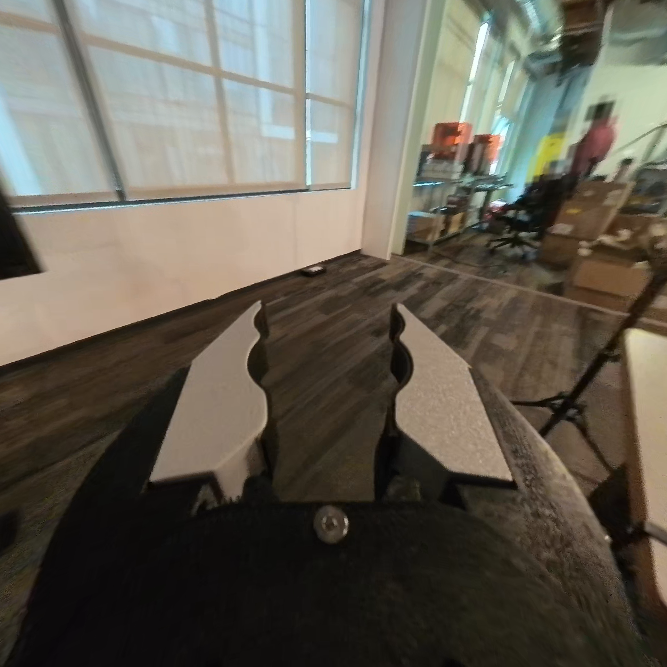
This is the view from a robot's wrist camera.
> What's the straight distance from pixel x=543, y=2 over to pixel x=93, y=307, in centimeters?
It comes to 579.8 cm.
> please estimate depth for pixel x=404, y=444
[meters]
Around 0.070 m.
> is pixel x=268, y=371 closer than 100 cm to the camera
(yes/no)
No.
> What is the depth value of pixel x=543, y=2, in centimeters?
Roughly 339.7 cm from the viewpoint.
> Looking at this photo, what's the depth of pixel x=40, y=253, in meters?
It's roughly 1.383 m from the lens.
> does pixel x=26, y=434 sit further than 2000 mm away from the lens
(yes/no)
No.
